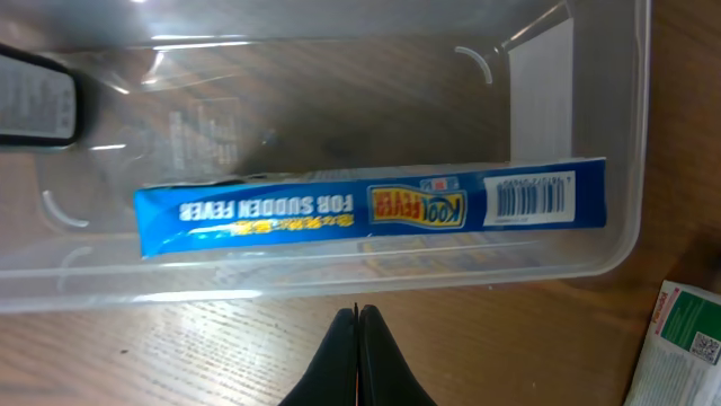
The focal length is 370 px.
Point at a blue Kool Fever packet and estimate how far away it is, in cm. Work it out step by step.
Position in the image: (372, 209)
Edges: (138, 222), (603, 192)
Size in the image = √((603 − 138)² + (222 − 192)²) = 466 px
Physical size ≈ 16.7 cm
Depth = focal length × physical size / size in the image = 370 × 16.7 / 466 = 13.3 cm
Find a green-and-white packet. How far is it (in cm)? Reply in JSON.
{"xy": [682, 350], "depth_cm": 22.5}
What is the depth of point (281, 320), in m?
0.243
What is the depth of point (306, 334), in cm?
24.5
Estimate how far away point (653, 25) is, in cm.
23.4
